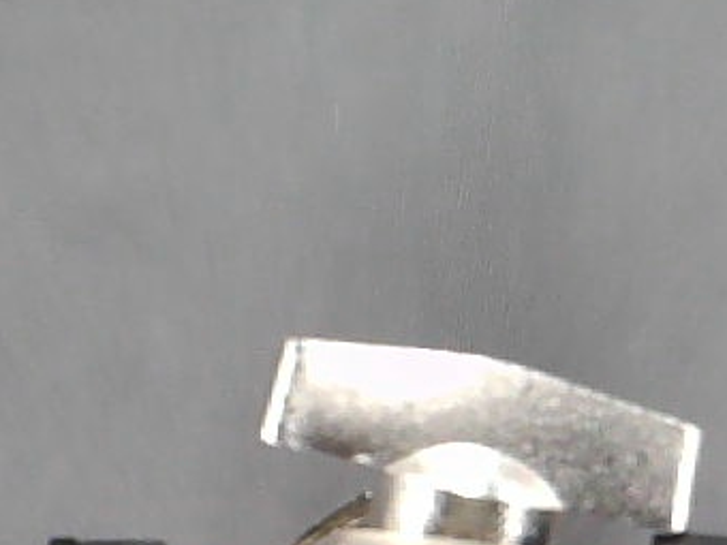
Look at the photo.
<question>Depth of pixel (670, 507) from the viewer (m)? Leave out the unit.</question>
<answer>0.131</answer>
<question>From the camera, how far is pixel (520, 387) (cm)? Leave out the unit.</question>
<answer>11.7</answer>
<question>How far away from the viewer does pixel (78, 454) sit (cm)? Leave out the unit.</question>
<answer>42.5</answer>
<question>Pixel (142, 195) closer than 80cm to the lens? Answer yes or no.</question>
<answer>yes</answer>
